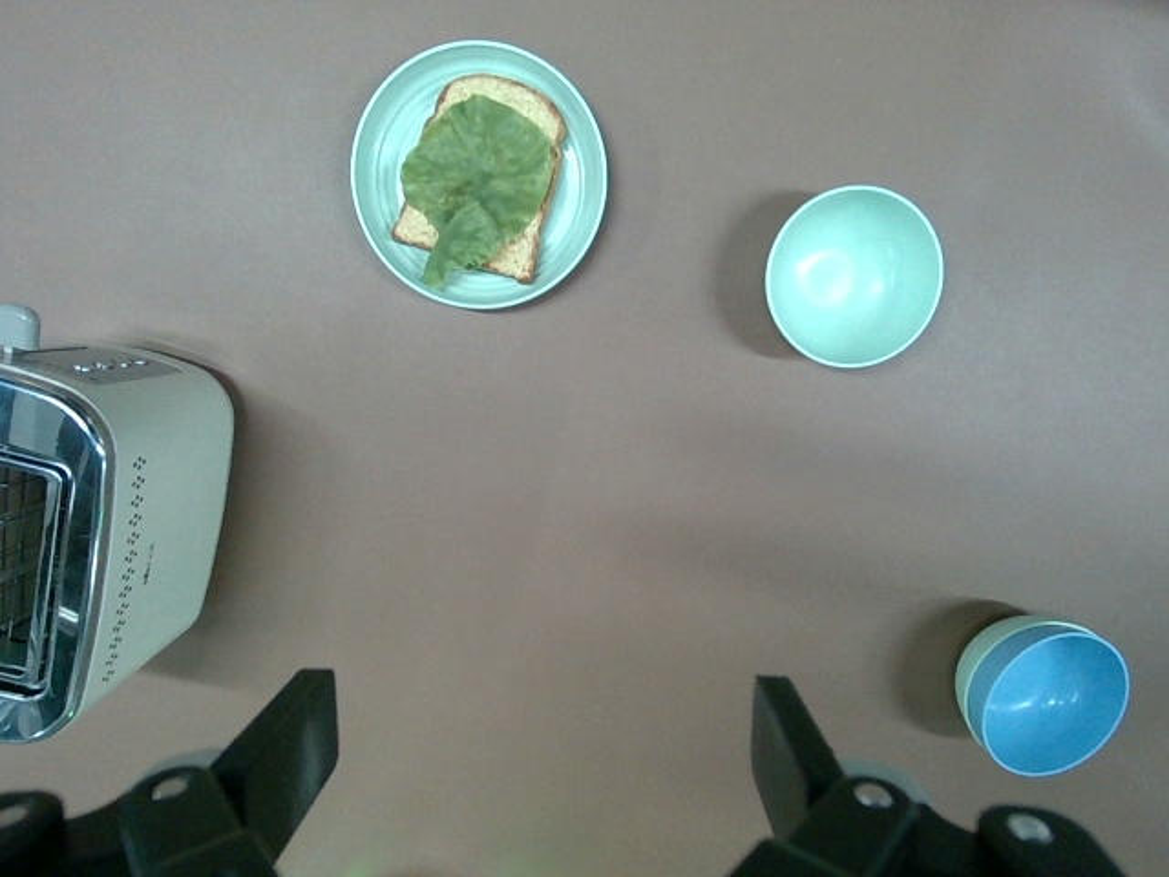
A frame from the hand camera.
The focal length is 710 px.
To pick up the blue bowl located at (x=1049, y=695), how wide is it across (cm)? 13.4 cm
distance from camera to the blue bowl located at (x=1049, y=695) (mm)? 626 mm
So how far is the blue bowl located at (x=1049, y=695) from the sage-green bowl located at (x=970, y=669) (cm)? 9.4 cm
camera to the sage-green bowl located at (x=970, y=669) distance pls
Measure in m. 0.600 m
